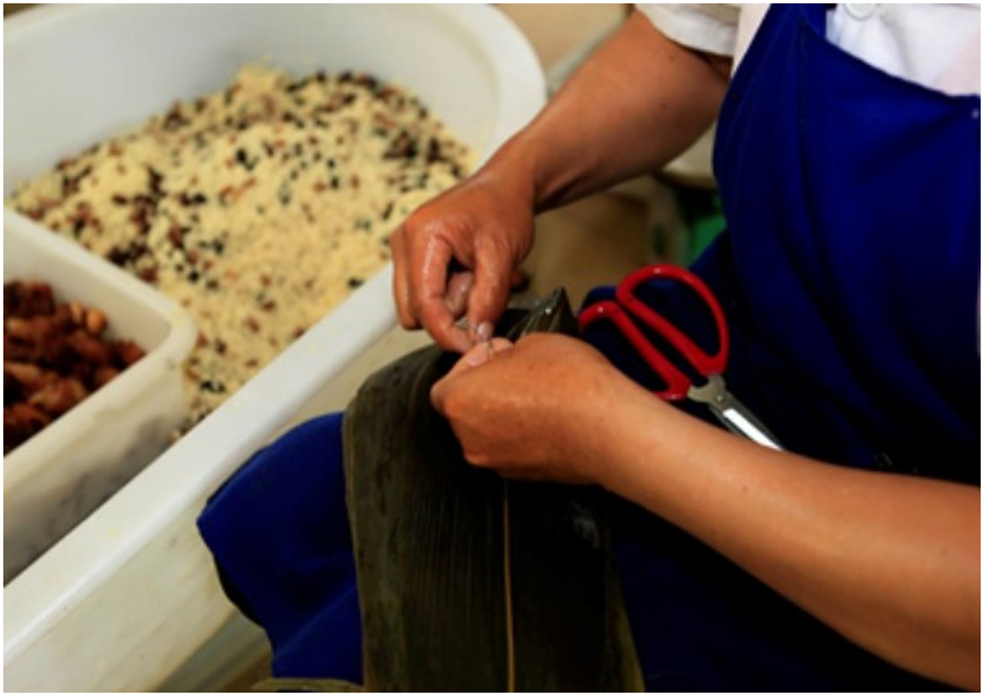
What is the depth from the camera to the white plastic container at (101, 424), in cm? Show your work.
Opposite edges: (10, 209), (5, 583)
Physical span parallel to the image plane ~ 38.9 cm
Span in pixels = sqrt((10 - 5)**2 + (583 - 209)**2) = 374 px
Focal length ~ 1090 px
Distance from the camera = focal length * physical span / span in pixels = 1090 * 38.9 / 374 = 113.4 cm
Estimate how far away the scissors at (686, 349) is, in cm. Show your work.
Opposite edges: (606, 299), (784, 450)
Physical span parallel to the image plane ~ 18.7 cm
Span in pixels = sqrt((784 - 606)**2 + (450 - 299)**2) = 233 px
Distance from the camera = focal length * physical span / span in pixels = 1090 * 18.7 / 233 = 87.5 cm
